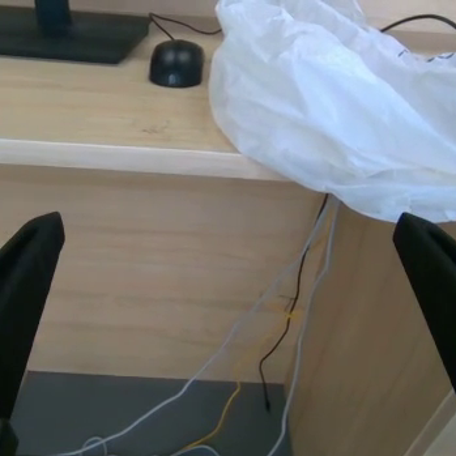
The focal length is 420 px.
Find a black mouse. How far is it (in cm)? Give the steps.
Location: (177, 67)
Opposite edges: (150, 60), (202, 66)
Span in the image = √((202 - 150)² + (66 - 60)²) = 52 px
True span ≈ 5.0 cm
Depth = focal length · true span / span in the image = 420 · 5.0 / 52 = 40.4 cm
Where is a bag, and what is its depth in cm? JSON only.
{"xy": [408, 132], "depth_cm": 22.4}
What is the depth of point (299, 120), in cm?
24.5
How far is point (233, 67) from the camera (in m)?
0.27
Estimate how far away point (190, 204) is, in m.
0.83
